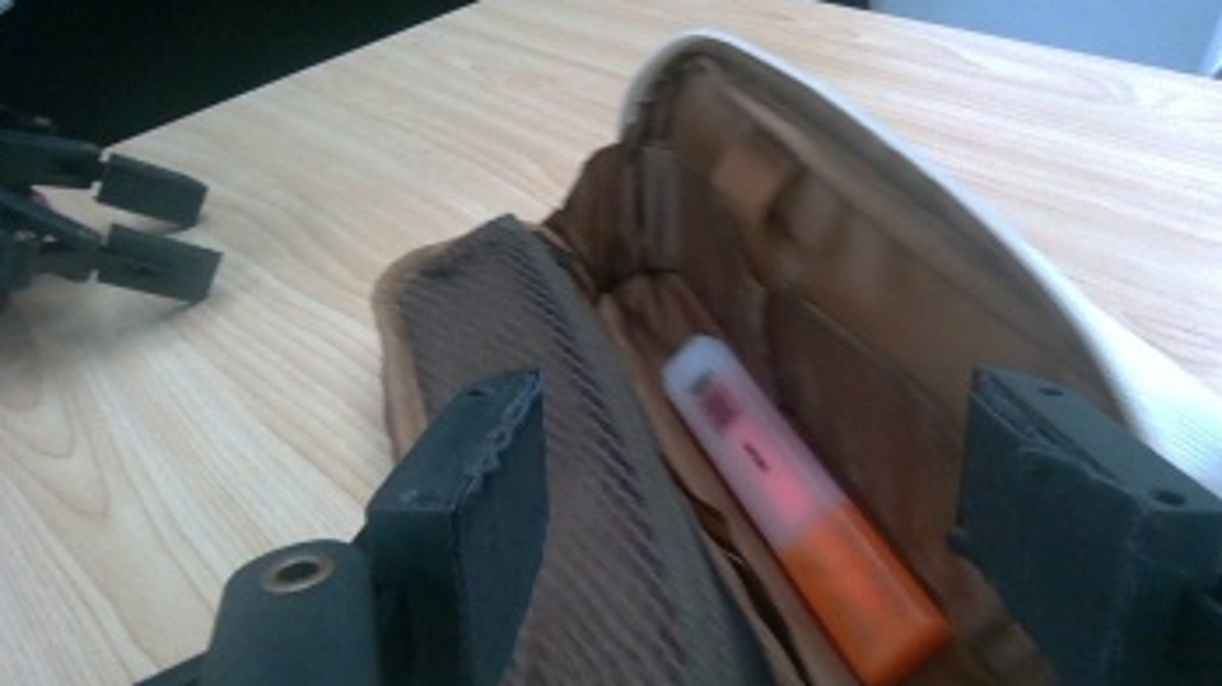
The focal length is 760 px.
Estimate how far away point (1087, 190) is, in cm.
33.4
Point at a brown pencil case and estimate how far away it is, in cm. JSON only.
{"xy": [730, 229], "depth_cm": 22.2}
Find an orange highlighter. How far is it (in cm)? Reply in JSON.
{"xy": [884, 621], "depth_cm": 17.6}
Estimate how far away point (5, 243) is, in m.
0.264
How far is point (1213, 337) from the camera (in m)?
0.261
